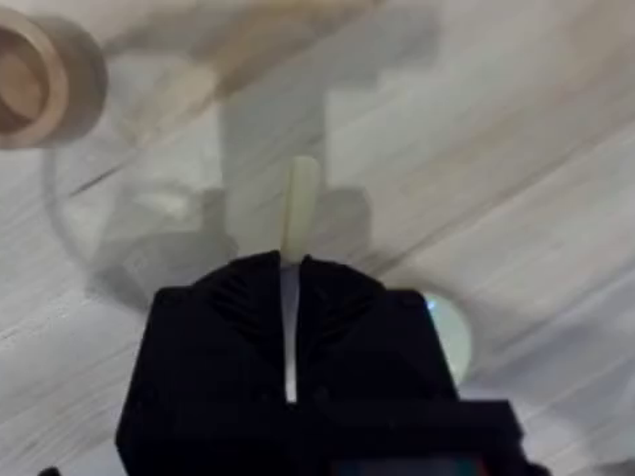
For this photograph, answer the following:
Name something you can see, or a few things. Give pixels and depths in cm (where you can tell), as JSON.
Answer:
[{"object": "thin pale wooden spoon", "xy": [298, 205]}, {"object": "light wooden table", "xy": [545, 158], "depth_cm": 30.4}, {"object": "brown cylindrical cardboard container", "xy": [13, 77], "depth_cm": 23.7}]

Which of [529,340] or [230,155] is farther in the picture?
[529,340]

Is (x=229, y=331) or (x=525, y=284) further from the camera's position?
(x=525, y=284)

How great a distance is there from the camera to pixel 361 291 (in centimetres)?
17.3

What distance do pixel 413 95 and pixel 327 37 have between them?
5.9 cm

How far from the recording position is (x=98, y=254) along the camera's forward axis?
0.271m

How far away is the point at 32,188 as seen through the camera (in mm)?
257

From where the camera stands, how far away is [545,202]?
31.1 centimetres

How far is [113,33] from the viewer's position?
0.808 ft

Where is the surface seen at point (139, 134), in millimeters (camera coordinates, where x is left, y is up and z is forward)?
(98, 57, 260)

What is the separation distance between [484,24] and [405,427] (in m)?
0.246

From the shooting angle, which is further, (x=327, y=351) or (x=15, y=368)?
(x=15, y=368)

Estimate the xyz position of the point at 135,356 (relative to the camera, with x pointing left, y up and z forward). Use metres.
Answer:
(0.109, -0.071, 0.285)

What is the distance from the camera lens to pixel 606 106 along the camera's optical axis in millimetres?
303

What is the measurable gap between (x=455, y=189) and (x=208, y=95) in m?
0.156

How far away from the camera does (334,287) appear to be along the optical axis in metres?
0.175

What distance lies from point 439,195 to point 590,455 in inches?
8.89

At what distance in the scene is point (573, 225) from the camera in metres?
0.318
